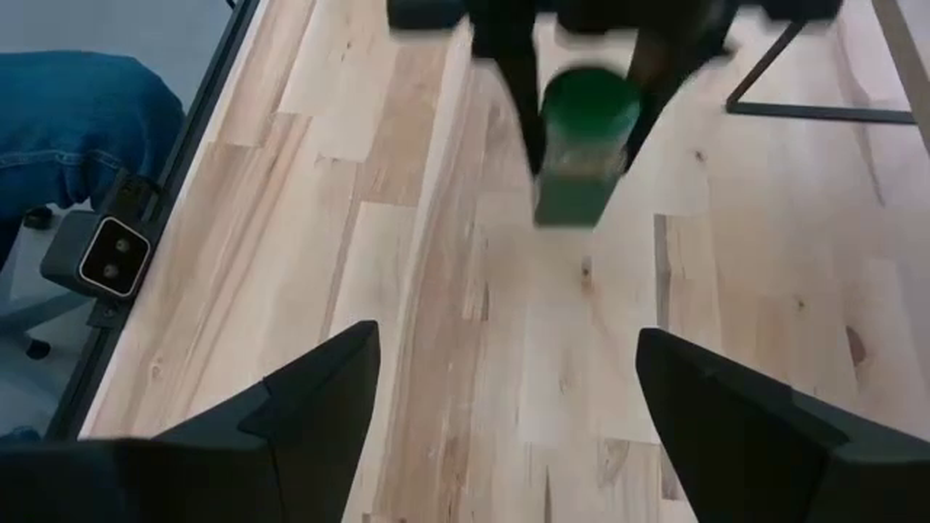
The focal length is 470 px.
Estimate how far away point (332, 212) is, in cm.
35.5
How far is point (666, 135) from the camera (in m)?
0.385
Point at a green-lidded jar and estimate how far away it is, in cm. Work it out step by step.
Pixel: (592, 96)
Endpoints: (546, 144), (624, 150)
Size in the image = sqrt((624 - 546)^2 + (150 - 144)^2) = 78 px
Real size: about 3.8 cm
Depth = focal length * real size / size in the image = 470 * 3.8 / 78 = 22.9 cm
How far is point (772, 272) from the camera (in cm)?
34.0
